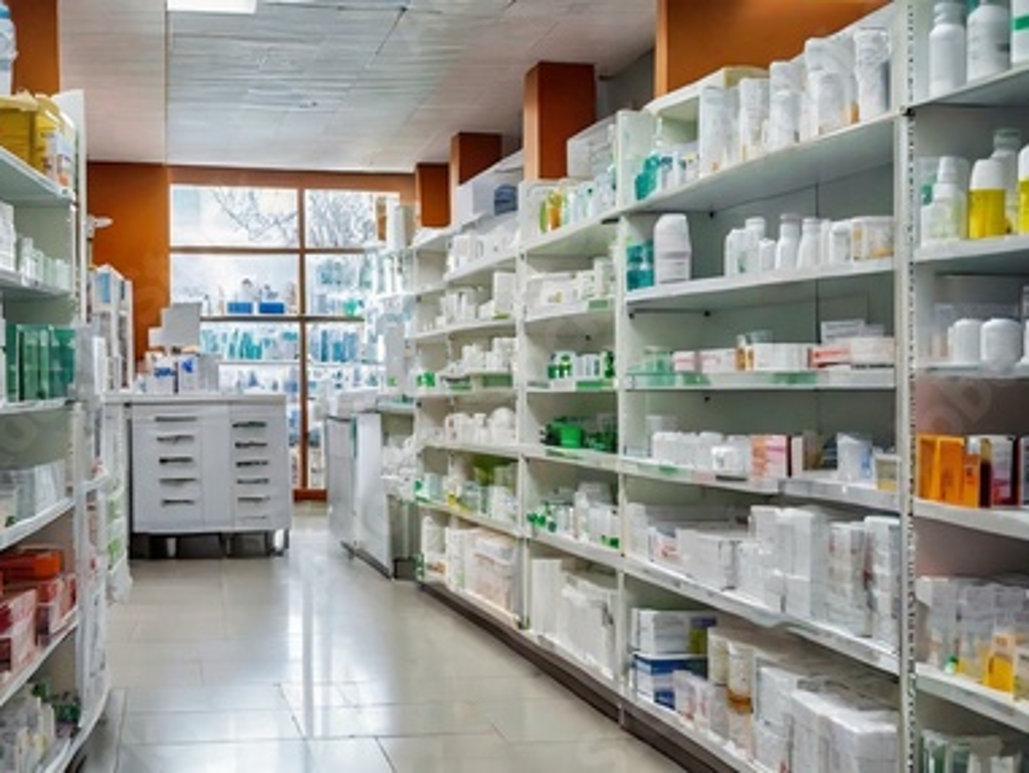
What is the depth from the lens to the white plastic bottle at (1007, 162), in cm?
321.3
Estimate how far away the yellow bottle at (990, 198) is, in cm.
319.5
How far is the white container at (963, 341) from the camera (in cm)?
327.0
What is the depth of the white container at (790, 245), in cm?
423.4
